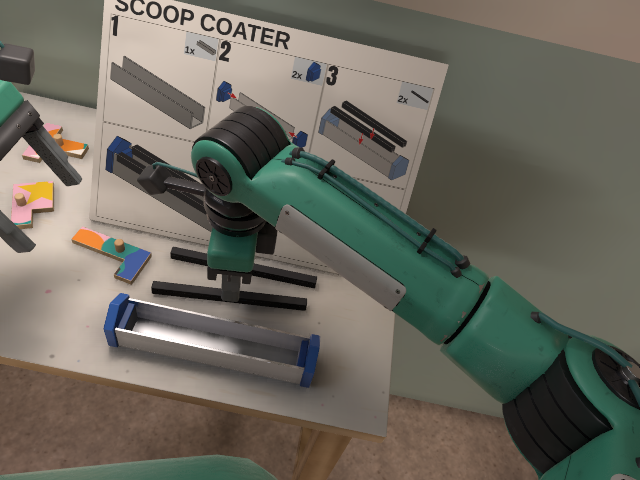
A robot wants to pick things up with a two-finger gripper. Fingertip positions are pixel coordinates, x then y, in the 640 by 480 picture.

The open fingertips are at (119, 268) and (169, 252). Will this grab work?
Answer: No

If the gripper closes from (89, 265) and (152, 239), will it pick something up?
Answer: Yes

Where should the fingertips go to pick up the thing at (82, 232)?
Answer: [[91, 257], [143, 243]]

